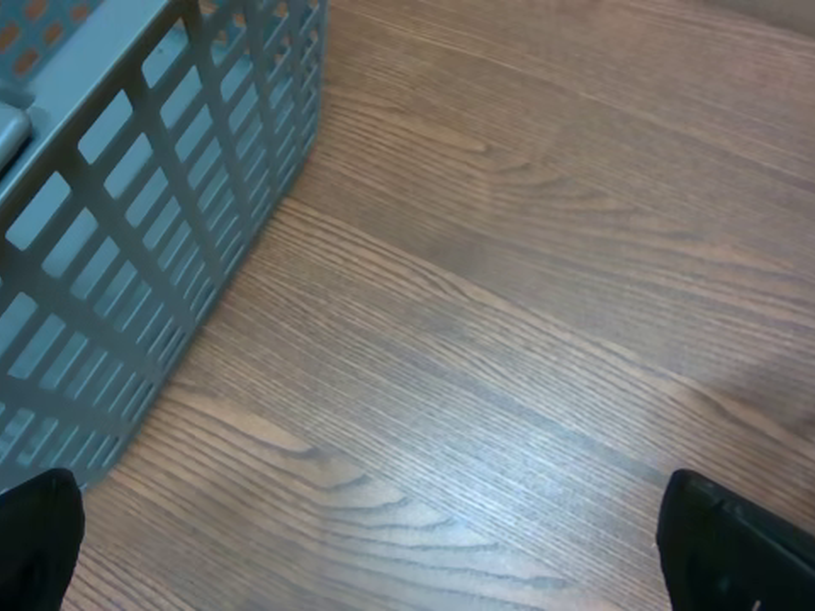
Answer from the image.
whats the distance gripper tips -> the basket at pixel (x=160, y=104)
Reply in plain English. -> Roughly 17.1 centimeters.
